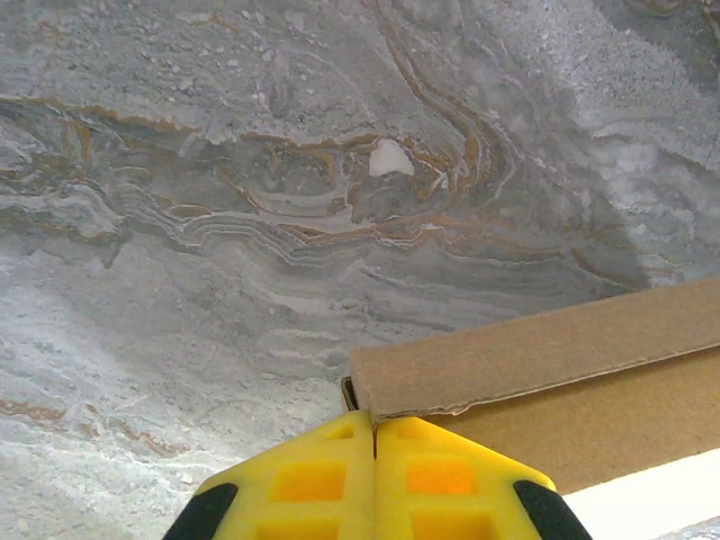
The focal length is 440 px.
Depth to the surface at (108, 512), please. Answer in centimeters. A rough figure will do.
20 centimeters

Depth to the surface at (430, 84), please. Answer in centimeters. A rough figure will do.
21 centimeters

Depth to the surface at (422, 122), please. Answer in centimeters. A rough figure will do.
21 centimeters

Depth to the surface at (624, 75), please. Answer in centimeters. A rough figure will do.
23 centimeters

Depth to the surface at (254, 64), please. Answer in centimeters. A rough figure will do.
20 centimeters

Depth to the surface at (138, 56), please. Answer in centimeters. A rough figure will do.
19 centimeters

